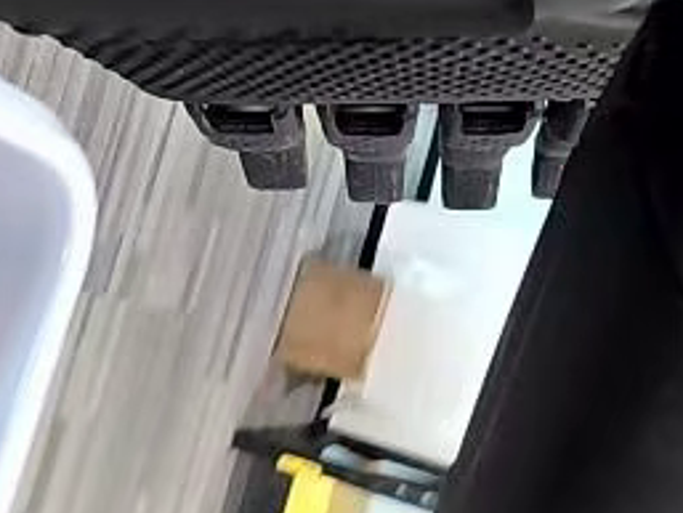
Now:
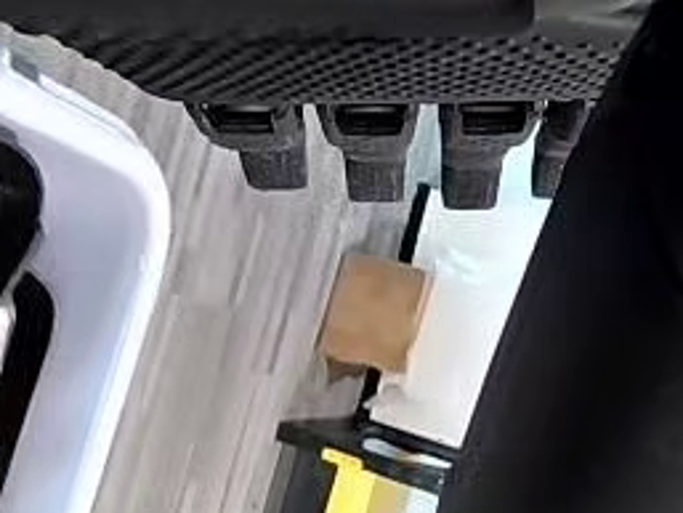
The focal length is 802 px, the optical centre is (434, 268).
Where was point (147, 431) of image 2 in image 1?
[95, 439]
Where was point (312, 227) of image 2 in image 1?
[269, 232]
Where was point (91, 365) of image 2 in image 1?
[9, 359]
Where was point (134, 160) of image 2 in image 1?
[55, 146]
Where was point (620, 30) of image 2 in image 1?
on the gripper
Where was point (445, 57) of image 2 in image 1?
on the gripper
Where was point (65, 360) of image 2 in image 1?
out of view
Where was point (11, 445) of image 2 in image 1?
out of view
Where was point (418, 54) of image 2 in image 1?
on the gripper
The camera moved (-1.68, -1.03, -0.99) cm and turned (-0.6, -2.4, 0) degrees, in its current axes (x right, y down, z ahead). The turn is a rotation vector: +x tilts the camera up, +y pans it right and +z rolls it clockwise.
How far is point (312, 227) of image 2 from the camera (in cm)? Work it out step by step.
Same point in image 1: (269, 232)
Lens distortion: small
Without the rotation = (269, 232) rotated by (0.6, 2.4, 0) degrees = (304, 224)
Shift in x = 304 − 312 = -8 px, too small to triangulate
Depth ≈ 159.9 cm
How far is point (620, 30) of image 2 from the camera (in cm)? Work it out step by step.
Same point in image 1: it moves with the camera, so can't triangulate
Depth ≈ 8.4 cm
